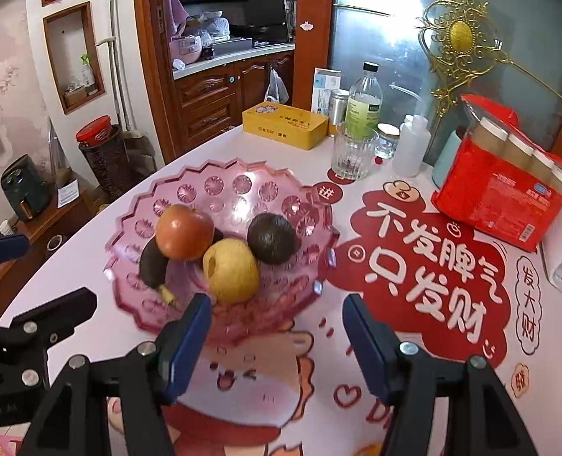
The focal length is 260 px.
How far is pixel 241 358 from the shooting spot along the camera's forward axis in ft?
0.82

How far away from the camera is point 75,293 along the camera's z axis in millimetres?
93

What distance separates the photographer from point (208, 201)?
0.37 meters

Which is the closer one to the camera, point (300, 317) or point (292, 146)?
point (300, 317)

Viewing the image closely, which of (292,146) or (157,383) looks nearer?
(157,383)

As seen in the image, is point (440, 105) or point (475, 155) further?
point (440, 105)

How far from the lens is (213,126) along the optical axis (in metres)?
1.44

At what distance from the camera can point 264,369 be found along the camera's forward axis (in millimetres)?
242

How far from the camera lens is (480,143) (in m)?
0.30

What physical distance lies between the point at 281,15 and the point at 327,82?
1614mm

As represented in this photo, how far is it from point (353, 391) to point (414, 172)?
1.423 ft

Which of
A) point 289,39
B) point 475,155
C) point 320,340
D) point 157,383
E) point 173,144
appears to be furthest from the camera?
point 289,39

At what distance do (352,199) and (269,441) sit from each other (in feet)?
1.24

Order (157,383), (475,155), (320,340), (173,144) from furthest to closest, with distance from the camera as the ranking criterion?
(173,144) → (475,155) → (320,340) → (157,383)

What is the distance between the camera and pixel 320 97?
56.8 centimetres

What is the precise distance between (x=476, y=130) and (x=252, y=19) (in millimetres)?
2153

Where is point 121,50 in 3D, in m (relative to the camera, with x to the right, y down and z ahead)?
(-0.797, -0.900, 0.867)

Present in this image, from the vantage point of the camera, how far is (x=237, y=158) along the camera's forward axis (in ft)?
1.22

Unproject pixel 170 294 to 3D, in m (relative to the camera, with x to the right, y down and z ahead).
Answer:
(-0.119, 0.071, 0.252)

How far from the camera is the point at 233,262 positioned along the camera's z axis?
0.833 ft

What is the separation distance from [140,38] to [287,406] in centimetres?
130.9

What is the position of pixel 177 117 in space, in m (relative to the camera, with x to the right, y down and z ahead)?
(-0.509, -0.553, 1.113)

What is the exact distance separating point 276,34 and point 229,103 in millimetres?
776
